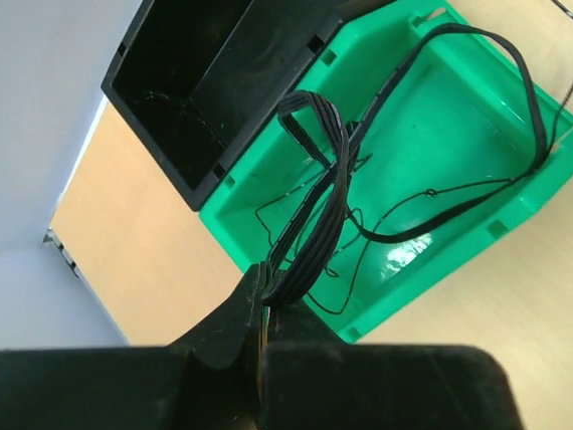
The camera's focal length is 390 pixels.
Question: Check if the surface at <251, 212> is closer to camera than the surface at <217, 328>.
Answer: No.

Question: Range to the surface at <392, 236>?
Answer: 26.7 cm.

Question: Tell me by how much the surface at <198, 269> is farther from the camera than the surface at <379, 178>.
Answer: 9.5 cm.

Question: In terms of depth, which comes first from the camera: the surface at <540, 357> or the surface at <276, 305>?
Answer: The surface at <276, 305>.

